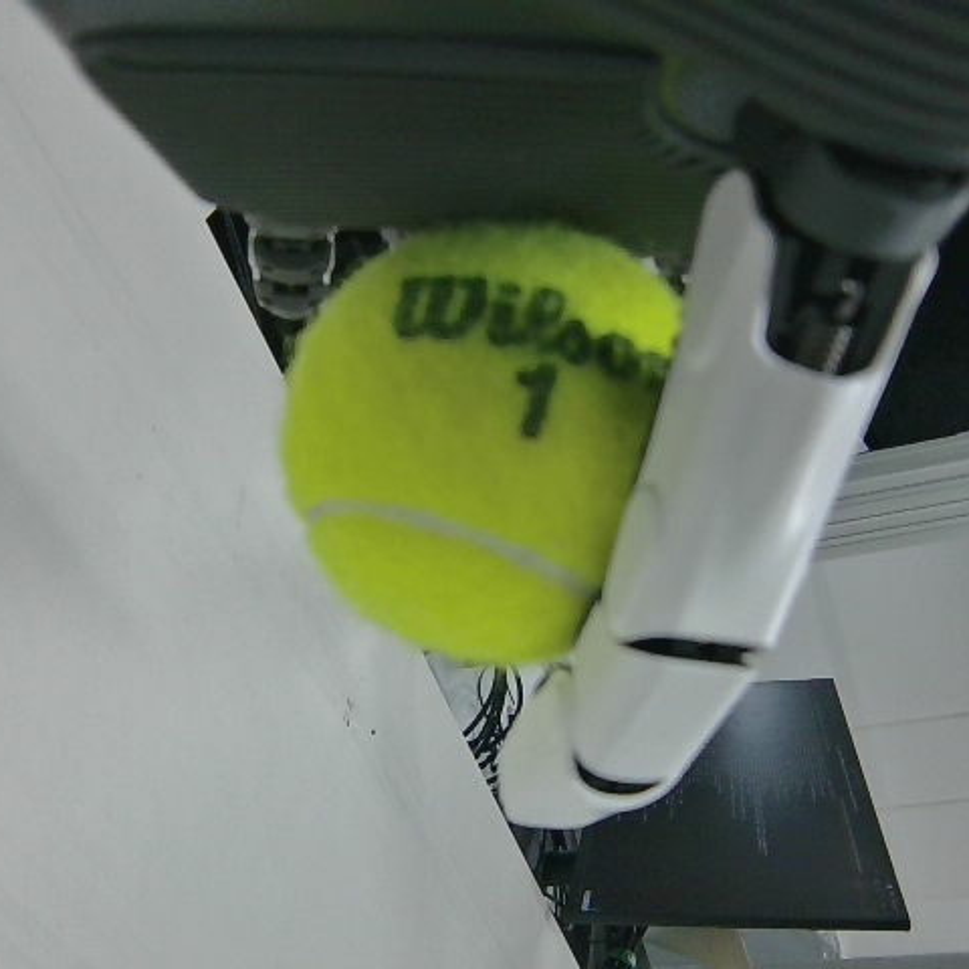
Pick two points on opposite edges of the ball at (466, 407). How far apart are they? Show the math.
Physical size ≈ 4.9 cm
Edges: (398, 633), (522, 226)
Apparent size = √((522 - 398)² + (633 - 226)²) = 425 px
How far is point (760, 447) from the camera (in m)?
0.078
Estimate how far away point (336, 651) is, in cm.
63.1
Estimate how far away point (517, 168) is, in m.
0.087
